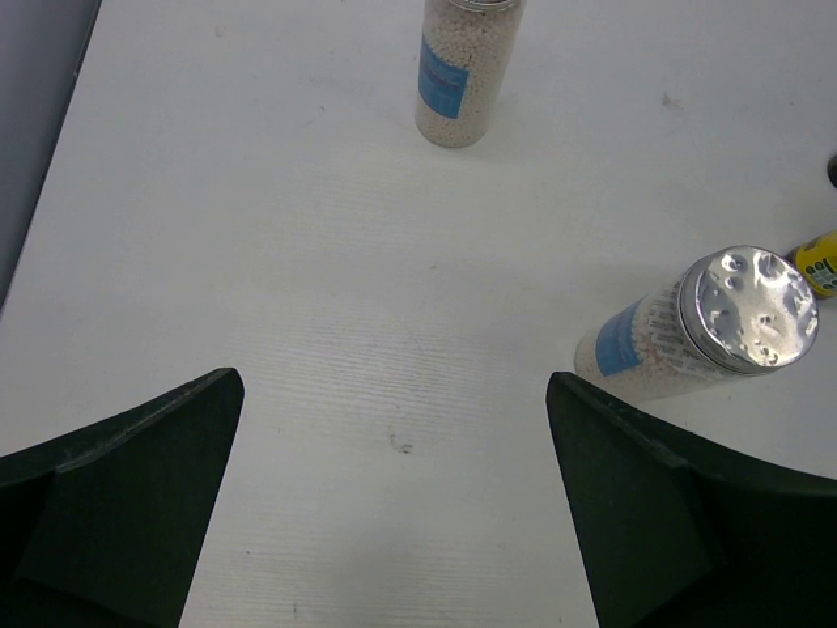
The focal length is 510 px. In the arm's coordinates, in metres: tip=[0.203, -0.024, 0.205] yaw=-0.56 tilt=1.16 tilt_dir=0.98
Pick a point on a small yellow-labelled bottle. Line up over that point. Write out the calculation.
Small yellow-labelled bottle: pixel (815, 258)
Where the gripper would land: (387, 428)
Offset right in the picture ≈ 0.297 m
Offset up in the picture ≈ 0.115 m
Picture right, in the arm's axes = (cos(yaw), sin(yaw)) = (cos(-0.56), sin(-0.56)) = (0.847, -0.531)
Picture up, in the arm's axes = (-sin(yaw), cos(yaw)) = (0.531, 0.847)
Move = offset right × picture right + offset up × picture up = 0.297 × (0.847, -0.531) + 0.115 × (0.531, 0.847) = (0.313, -0.060) m
New position = tip + move = (0.203, -0.024) + (0.313, -0.060) = (0.516, -0.084) m
Length of the move = √(0.313² + (-0.060)²) = 0.319 m
Lined up already (within 0.02 m)? 0.319 ≥ 0.02, so no
